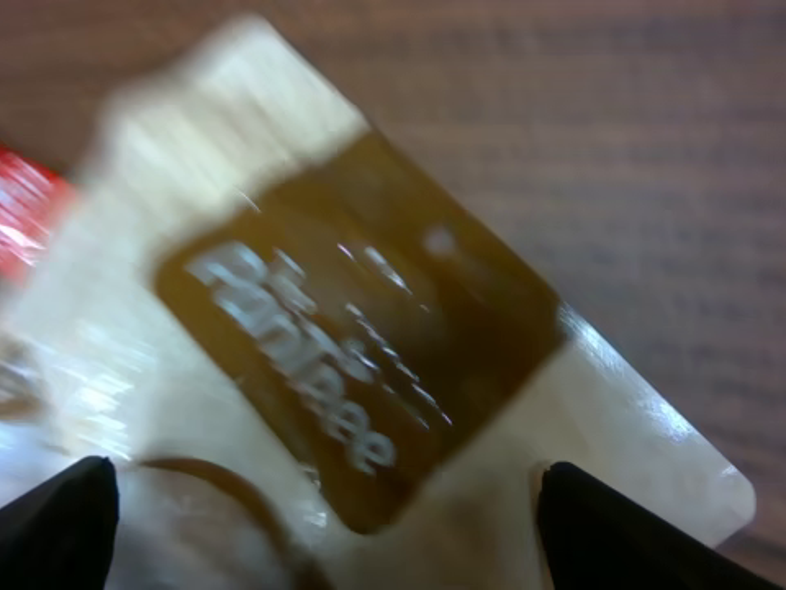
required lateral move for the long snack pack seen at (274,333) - left
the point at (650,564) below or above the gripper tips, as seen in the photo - below
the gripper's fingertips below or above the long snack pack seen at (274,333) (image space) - below
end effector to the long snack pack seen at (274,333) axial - 0.021 meters
